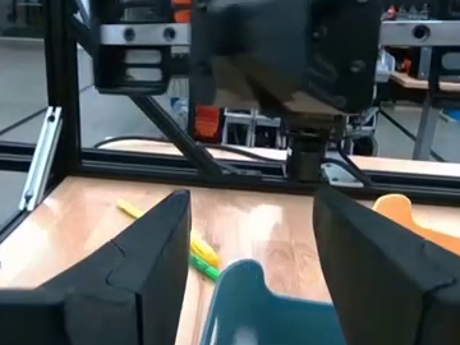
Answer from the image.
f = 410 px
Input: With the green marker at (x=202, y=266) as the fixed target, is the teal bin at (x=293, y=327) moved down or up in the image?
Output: Up
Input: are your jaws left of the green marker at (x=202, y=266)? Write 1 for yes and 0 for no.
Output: 0
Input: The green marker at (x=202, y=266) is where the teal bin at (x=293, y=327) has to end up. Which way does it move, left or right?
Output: Left
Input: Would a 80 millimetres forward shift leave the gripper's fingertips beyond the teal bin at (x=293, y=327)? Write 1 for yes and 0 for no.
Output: 0
